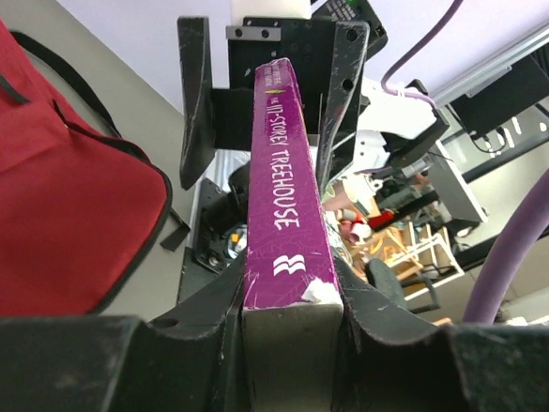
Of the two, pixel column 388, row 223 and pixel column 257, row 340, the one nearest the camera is pixel column 257, row 340.
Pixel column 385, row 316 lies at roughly 3 inches from the camera.
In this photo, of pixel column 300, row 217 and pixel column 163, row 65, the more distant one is pixel column 163, row 65.
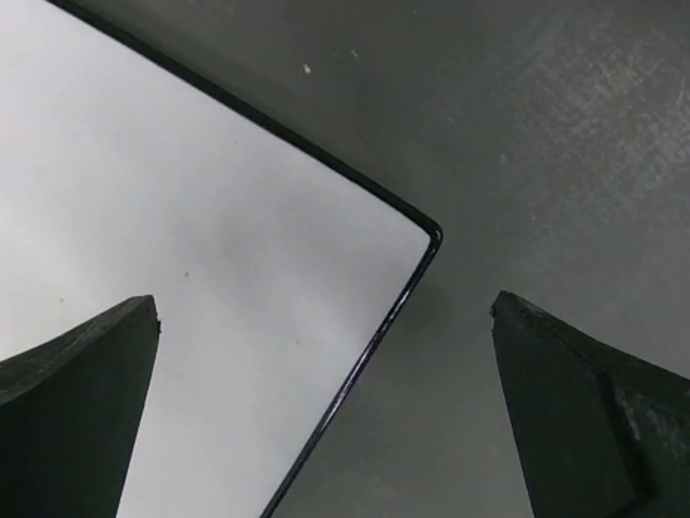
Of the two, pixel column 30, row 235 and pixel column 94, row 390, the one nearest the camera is pixel column 94, row 390.
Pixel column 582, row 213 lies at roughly 7 inches from the camera.
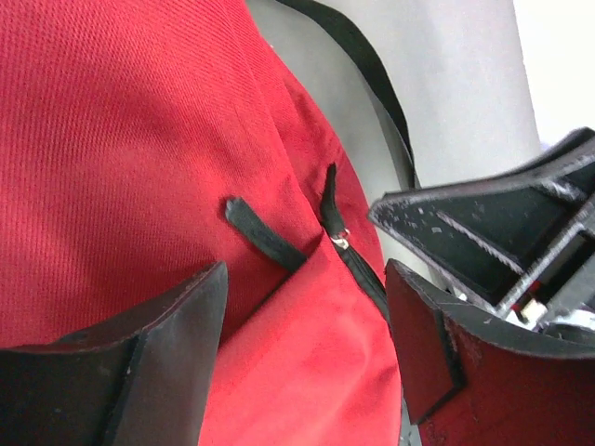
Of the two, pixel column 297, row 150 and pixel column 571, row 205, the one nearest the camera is pixel column 571, row 205.
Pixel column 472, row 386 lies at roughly 3 inches from the camera.
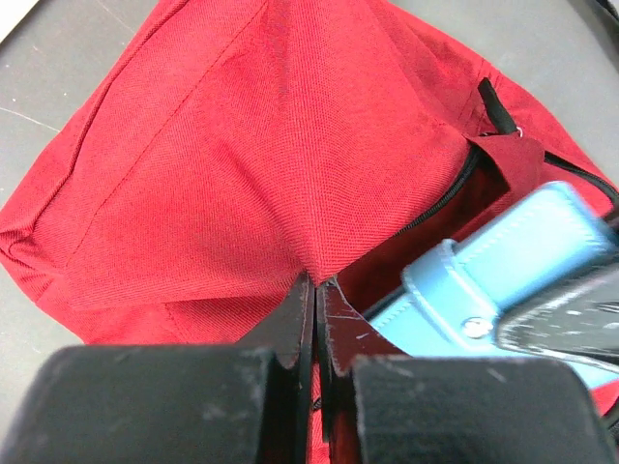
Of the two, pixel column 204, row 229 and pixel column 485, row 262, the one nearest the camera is pixel column 485, row 262.
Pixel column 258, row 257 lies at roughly 6 inches from the camera.
